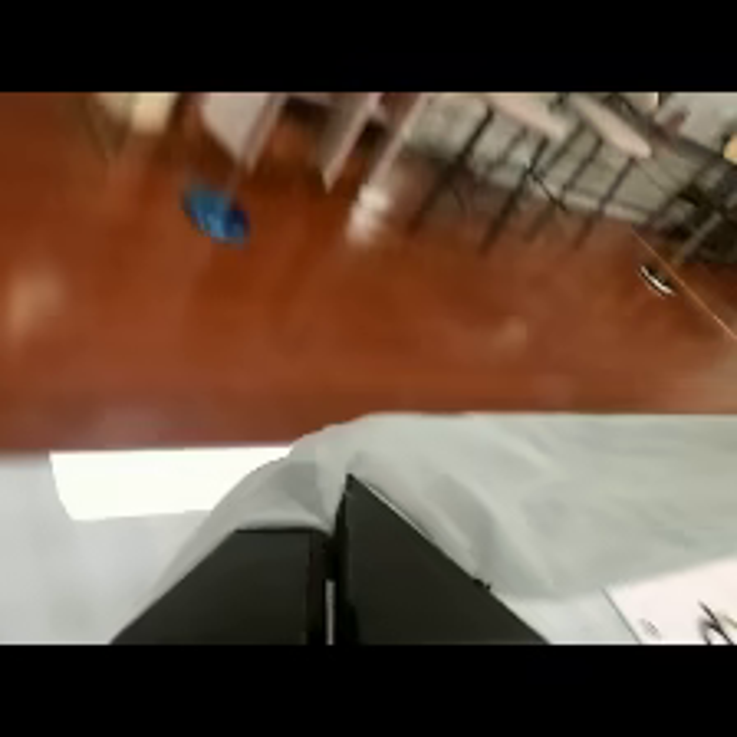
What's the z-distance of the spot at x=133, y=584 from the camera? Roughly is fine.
Approx. 79 cm
